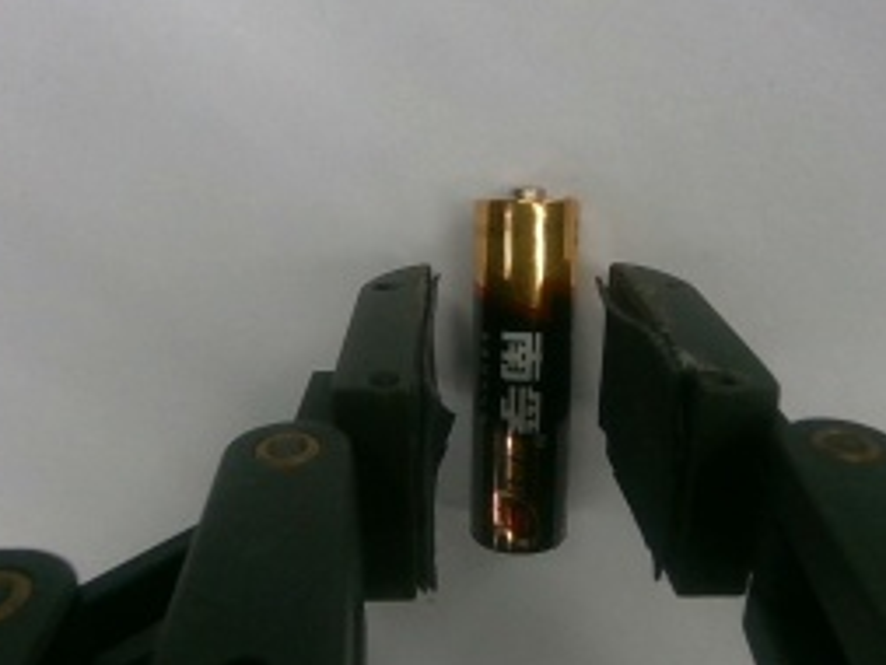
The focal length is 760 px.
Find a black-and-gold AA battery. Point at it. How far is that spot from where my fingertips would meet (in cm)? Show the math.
Where the fingertips would meet: at (524, 390), depth ≈ 11.2 cm
Black-and-gold AA battery: at (523, 222), depth ≈ 9.8 cm
Forward = object depth − fingertip depth = 9.8 − 11.2 = -1.4 cm
Right of the fingertips ≈ -0.1 cm
Down from the fingertips ≈ -2.2 cm
Distance = √(forward² + right² + down²) = √((-1.4)² + (-0.1)² + (-2.2)²) = 2.6 cm
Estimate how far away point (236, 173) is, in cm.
11.0
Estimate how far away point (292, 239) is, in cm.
11.2
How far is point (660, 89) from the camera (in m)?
0.10
